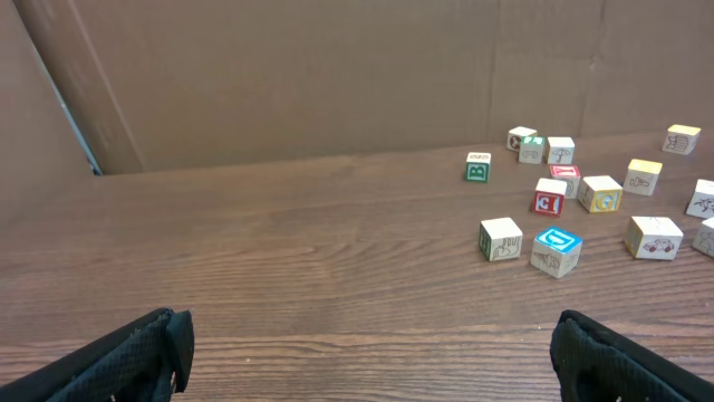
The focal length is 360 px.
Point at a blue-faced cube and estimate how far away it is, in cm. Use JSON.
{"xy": [556, 243], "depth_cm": 32.3}
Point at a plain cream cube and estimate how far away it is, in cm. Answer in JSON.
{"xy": [561, 145], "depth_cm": 49.6}
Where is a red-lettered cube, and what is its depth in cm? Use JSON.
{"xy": [549, 200], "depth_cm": 40.3}
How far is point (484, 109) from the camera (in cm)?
58.5
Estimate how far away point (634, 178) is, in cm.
42.2
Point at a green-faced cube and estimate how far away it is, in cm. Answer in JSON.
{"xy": [480, 158], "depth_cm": 48.9}
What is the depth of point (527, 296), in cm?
31.1
